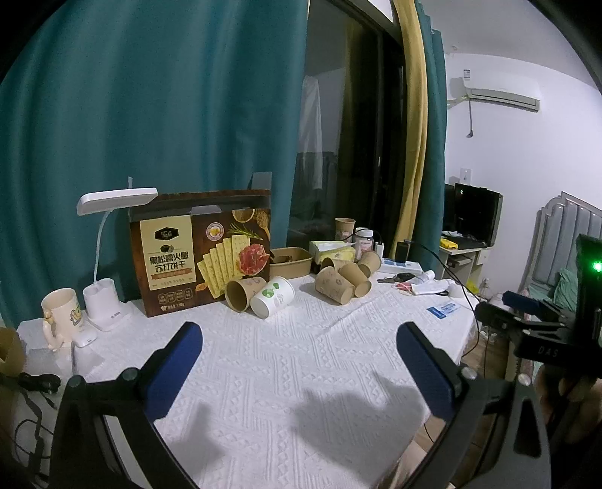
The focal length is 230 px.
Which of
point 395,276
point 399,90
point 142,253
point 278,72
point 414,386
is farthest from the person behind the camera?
point 399,90

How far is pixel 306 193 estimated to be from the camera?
1527 millimetres

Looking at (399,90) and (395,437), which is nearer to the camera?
(395,437)

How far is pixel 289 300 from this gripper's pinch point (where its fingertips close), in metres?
0.394

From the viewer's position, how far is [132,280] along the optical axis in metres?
0.491

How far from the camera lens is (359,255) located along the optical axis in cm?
81.4

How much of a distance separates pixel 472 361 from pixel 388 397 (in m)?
1.526

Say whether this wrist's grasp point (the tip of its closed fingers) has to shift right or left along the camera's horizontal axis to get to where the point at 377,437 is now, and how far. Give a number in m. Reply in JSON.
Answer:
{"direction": "right", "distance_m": 0.106}

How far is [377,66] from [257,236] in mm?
1329

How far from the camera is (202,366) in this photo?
332 millimetres

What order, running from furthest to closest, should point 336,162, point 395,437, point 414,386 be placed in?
point 336,162 → point 414,386 → point 395,437

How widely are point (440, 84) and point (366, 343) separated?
5.569 ft

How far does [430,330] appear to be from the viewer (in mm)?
448

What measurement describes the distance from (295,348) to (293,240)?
107.1cm

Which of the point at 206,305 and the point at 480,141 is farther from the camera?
the point at 480,141

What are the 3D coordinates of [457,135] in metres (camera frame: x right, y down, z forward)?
(1.555, -1.177, 1.637)

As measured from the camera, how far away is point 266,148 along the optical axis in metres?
0.586

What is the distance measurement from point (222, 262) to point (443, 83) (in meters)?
1.851

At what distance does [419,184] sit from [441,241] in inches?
15.79

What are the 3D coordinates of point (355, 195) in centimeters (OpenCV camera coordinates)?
(35.1, -37.3, 136.6)

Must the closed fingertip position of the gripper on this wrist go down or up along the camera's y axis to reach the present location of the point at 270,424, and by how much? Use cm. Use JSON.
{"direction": "down", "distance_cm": 18.9}

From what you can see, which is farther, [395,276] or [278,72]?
[395,276]

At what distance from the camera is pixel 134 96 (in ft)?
1.084

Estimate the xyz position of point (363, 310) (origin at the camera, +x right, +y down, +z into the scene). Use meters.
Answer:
(0.158, 0.131, 0.535)

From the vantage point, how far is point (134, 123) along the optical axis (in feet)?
1.189

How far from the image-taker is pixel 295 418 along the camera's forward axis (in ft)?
0.857

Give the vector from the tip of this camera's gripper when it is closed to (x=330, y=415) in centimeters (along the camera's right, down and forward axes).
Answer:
(4.5, 18.9, 13.5)
